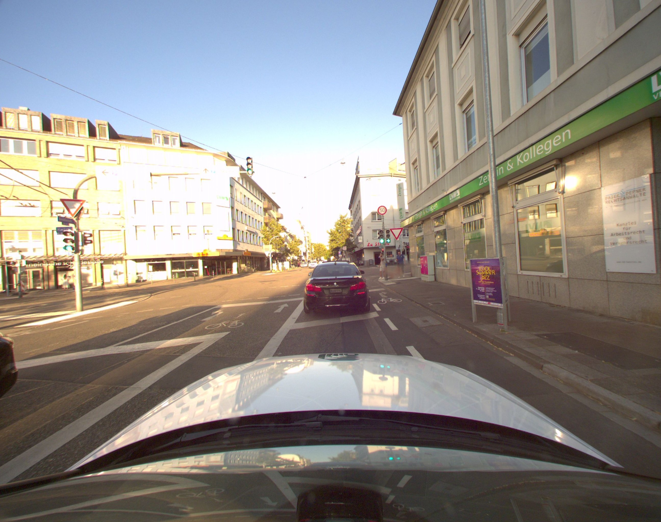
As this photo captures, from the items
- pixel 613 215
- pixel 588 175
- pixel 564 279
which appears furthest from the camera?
pixel 564 279

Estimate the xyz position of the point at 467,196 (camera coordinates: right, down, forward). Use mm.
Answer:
(4594, -2163, 8585)

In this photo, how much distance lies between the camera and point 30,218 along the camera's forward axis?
25.8 metres

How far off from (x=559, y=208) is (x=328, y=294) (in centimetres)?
559

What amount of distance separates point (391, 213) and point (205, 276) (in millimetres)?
31293

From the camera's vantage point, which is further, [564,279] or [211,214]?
[211,214]

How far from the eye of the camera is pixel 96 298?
542 inches

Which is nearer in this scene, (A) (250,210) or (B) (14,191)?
(B) (14,191)

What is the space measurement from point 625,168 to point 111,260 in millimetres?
40656

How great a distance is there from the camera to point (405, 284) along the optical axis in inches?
485

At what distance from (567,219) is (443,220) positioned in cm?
719

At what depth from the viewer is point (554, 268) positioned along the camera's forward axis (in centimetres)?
570

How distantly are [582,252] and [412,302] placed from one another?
405 cm

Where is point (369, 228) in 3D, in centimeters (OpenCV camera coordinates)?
(610, -552, 4438)

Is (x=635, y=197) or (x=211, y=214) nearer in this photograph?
(x=635, y=197)

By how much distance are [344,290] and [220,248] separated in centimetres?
3115

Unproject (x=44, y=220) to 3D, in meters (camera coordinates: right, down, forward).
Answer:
(-30.79, -4.05, 26.21)

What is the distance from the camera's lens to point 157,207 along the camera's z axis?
3340 centimetres

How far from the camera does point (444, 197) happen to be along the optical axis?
33.4 ft

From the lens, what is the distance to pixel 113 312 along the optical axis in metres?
9.36

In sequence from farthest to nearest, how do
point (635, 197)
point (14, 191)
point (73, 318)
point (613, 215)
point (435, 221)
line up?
1. point (14, 191)
2. point (435, 221)
3. point (73, 318)
4. point (613, 215)
5. point (635, 197)

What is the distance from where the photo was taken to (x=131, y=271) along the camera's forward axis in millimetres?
29066

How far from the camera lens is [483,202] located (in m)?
8.26
